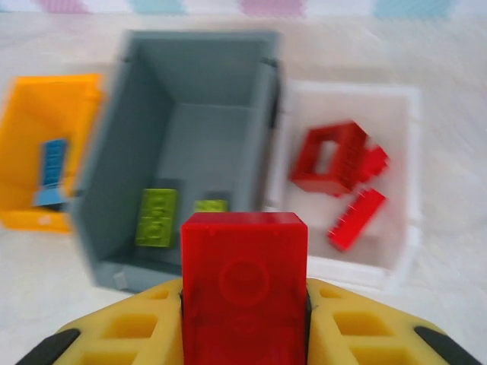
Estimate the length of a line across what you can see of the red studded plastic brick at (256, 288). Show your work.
Real size ≈ 3.1 cm
Endpoints: (181, 289), (306, 288)
Apparent size = √((306 − 181)² + (289 − 288)²) = 125 px
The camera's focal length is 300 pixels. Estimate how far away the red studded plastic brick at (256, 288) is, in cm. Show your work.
Depth = focal length × real size / apparent size = 300 × 3.1 / 125 = 7.4 cm
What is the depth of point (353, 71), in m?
0.368
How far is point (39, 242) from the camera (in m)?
0.371
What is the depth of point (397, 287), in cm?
28.6
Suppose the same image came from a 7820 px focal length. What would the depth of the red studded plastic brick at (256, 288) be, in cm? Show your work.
Depth = focal length × real size / apparent size = 7820 × 3.1 / 125 = 193.9 cm
